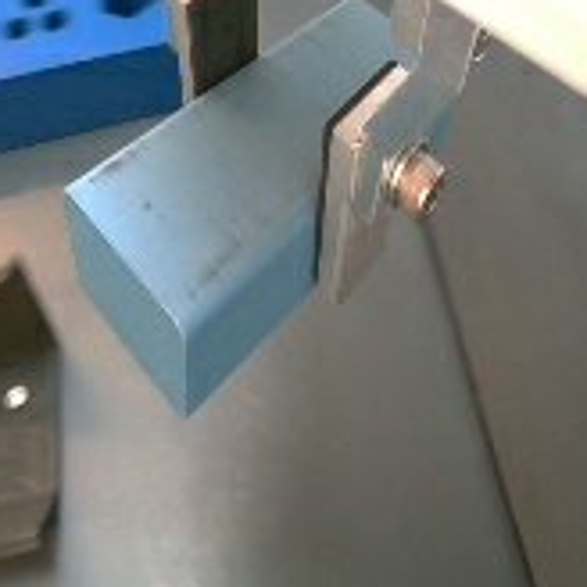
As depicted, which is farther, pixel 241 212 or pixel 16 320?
pixel 16 320

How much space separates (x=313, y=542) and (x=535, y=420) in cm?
13.1

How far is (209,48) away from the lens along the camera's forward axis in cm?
13.5

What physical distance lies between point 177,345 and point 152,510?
0.748 ft

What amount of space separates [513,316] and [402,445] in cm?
8.5

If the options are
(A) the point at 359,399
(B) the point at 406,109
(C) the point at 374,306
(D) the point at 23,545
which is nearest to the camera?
(B) the point at 406,109

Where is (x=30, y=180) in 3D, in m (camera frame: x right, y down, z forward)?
(-0.193, -0.062, 0.397)

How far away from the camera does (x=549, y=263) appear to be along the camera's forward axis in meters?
0.32

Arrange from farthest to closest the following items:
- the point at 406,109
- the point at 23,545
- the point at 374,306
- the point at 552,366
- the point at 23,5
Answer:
the point at 23,5, the point at 374,306, the point at 552,366, the point at 23,545, the point at 406,109

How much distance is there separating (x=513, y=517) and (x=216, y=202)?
0.855ft

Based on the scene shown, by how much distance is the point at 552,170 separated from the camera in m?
0.33

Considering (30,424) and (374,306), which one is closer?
(30,424)

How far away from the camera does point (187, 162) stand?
121mm

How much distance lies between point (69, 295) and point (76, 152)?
9.5cm

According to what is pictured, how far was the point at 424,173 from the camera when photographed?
0.11 metres

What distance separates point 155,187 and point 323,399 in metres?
0.24

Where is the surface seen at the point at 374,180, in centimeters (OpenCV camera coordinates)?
(1.6, -1.7, 11.3)

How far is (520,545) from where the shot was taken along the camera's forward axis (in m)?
0.31

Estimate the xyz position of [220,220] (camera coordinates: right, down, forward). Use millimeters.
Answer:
(-15, -11, 113)

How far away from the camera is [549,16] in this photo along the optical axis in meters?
0.07

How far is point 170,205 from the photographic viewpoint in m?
0.11

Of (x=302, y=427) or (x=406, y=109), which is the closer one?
(x=406, y=109)

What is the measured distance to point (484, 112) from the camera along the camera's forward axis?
0.37 m
